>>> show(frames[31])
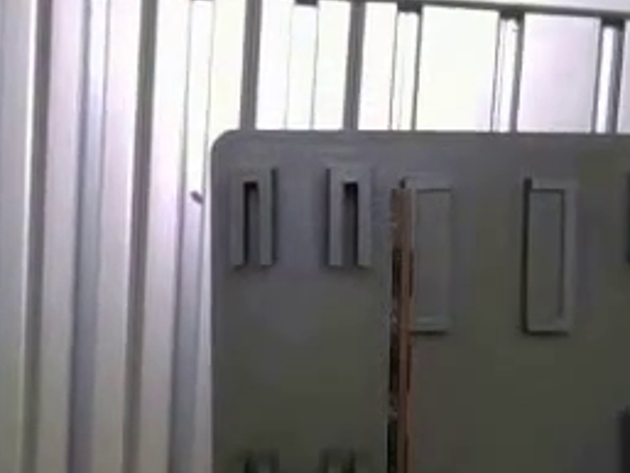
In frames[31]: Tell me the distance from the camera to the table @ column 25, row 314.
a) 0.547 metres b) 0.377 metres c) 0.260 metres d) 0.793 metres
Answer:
b
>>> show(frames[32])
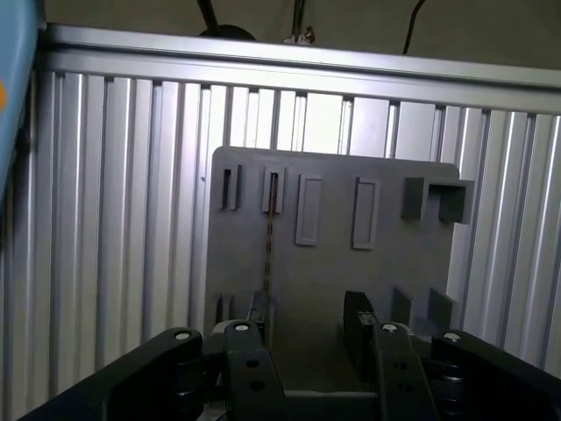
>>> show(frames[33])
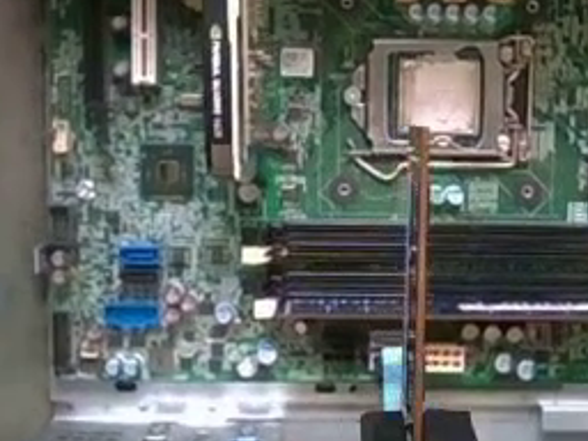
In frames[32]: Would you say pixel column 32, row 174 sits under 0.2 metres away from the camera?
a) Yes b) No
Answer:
b
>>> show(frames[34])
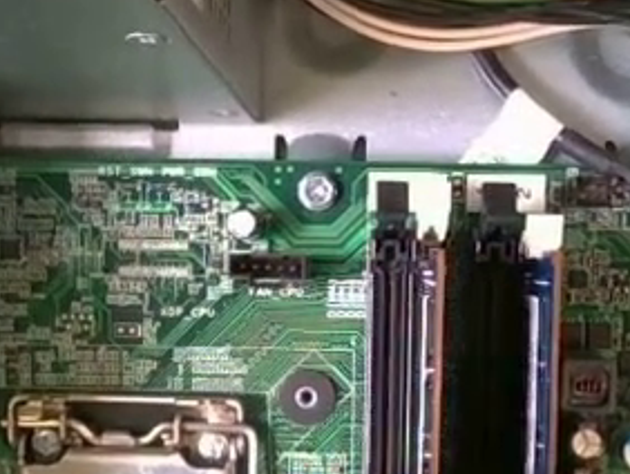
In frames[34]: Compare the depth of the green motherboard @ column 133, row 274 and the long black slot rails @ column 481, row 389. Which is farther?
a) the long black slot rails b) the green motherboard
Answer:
b
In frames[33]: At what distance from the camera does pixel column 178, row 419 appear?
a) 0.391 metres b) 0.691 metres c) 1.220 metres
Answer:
a
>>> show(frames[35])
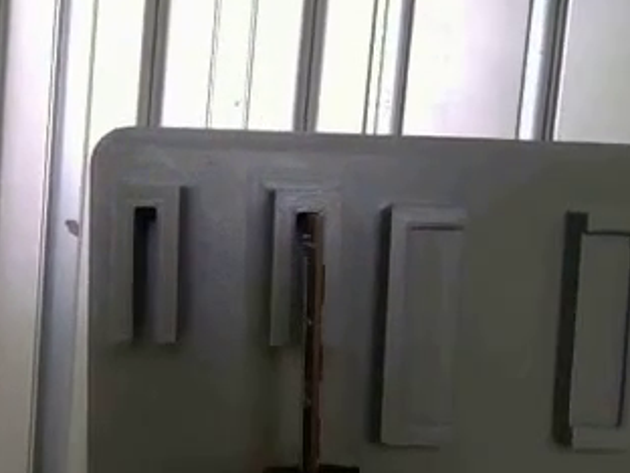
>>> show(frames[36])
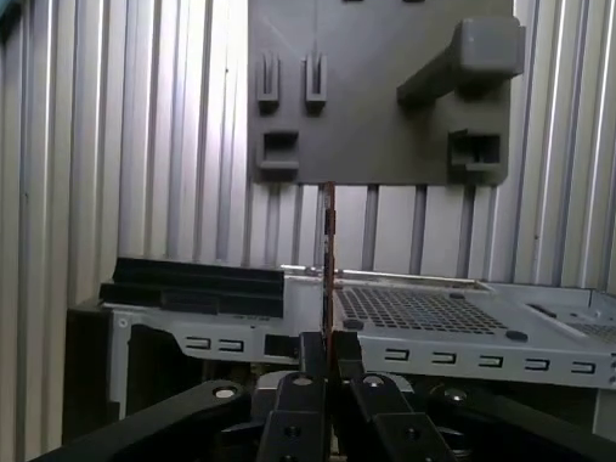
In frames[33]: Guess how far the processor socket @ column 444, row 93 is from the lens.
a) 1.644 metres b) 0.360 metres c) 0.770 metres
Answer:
b
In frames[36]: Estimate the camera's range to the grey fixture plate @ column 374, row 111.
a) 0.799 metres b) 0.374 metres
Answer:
b
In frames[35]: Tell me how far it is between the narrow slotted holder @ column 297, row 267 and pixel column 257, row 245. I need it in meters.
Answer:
0.013 metres
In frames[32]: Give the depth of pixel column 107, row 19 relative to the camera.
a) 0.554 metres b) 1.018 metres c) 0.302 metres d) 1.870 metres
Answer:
b
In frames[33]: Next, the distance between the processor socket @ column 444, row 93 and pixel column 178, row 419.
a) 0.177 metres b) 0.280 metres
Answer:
a
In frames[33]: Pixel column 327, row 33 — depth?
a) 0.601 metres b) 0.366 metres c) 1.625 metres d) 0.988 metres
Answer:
b
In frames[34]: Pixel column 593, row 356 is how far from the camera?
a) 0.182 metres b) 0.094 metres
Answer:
a
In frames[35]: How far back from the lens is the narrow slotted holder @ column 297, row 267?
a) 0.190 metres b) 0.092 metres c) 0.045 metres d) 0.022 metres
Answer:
a
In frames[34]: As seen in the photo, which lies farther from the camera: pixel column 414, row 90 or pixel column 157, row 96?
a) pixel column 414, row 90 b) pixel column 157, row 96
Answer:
a
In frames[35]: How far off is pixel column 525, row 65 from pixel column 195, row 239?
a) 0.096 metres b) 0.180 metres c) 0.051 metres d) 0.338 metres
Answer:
a
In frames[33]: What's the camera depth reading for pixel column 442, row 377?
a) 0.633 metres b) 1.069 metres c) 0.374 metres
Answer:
c
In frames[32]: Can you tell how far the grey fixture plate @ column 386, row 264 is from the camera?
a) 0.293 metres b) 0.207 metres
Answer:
a
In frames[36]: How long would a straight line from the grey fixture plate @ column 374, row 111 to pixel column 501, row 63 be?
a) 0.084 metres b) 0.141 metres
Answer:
b
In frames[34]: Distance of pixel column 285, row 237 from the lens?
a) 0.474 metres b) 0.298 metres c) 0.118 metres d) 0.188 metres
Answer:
d
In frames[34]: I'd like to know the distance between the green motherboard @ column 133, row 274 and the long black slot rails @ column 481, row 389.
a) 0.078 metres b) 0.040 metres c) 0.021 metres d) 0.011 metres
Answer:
a
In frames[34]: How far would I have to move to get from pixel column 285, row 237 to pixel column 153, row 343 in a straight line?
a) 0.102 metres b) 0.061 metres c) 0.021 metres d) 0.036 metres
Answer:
d
